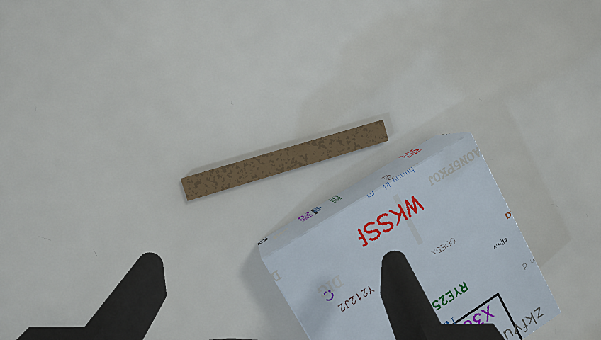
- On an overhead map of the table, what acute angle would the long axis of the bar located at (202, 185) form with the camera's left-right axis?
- about 16 deg
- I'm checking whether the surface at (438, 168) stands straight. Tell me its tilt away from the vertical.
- about 90 deg
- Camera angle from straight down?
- about 9 deg
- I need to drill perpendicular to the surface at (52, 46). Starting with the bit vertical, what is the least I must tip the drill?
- about 0 deg
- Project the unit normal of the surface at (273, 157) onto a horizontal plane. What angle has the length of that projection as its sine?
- about 0 deg
